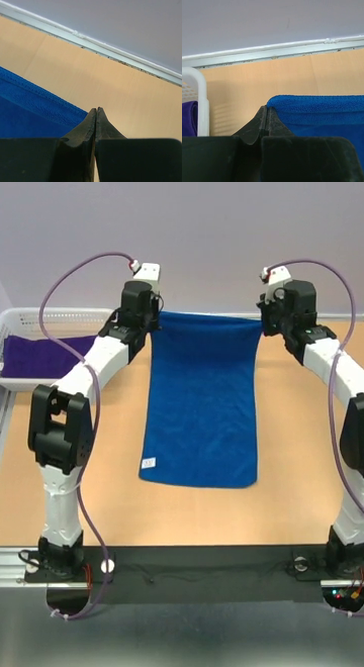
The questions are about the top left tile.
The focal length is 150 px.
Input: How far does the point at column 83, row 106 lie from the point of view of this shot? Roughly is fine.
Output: 35 centimetres, roughly.
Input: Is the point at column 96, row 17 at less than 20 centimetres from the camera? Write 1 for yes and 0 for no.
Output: 0
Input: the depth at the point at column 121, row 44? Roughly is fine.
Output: It's 38 centimetres away.
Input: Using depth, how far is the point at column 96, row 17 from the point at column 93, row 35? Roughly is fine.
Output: I'd say 7 centimetres.
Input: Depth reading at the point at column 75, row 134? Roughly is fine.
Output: Estimated at 8 centimetres.
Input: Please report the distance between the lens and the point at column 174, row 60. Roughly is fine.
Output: The depth is 35 centimetres.
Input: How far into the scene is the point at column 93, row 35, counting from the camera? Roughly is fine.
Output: 39 centimetres.
